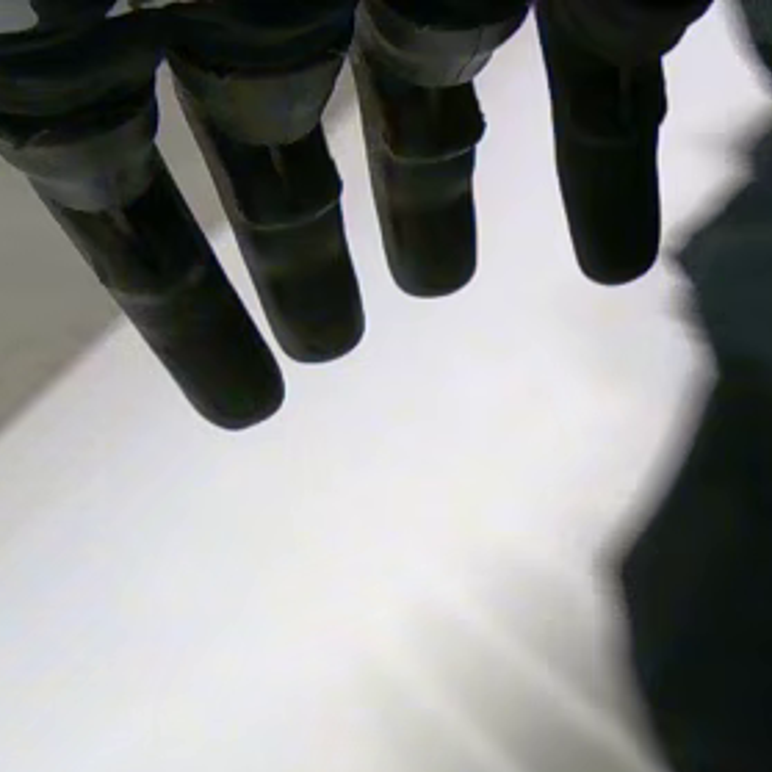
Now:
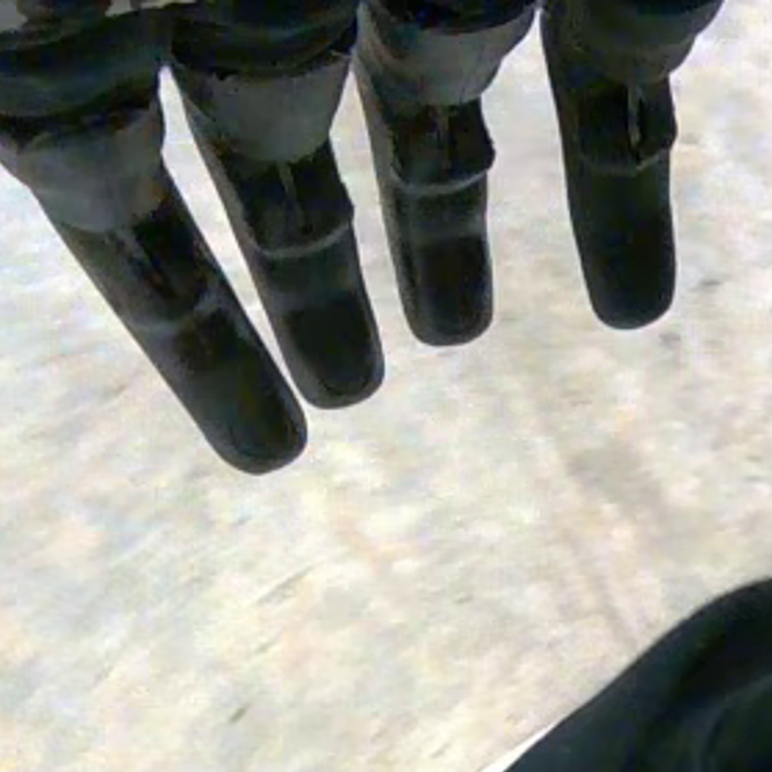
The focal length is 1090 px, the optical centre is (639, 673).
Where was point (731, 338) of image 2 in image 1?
out of view
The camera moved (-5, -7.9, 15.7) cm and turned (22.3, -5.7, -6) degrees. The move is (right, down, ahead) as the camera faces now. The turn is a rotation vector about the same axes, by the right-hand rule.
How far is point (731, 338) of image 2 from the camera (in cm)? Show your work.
Match in image 1: out of view, so can't triangulate
Depth by eye ≈ 63.8 cm
